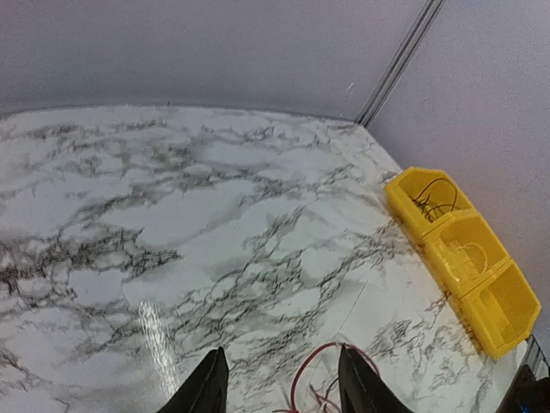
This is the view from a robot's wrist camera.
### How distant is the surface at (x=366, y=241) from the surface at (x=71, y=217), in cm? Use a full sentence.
The real-world distance between the surface at (x=71, y=217) and the surface at (x=366, y=241) is approximately 40.2 cm.

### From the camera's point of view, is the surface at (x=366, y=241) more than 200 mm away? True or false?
True.

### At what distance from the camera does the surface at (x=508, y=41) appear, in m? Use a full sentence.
The surface at (x=508, y=41) sits 0.427 m from the camera.

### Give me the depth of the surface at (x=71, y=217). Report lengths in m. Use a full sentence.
The surface at (x=71, y=217) has a depth from the camera of 0.272 m.

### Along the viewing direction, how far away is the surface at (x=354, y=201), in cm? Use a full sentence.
Seen from the camera, the surface at (x=354, y=201) lies at a depth of 48.9 cm.

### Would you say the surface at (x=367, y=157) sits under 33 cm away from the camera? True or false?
False.

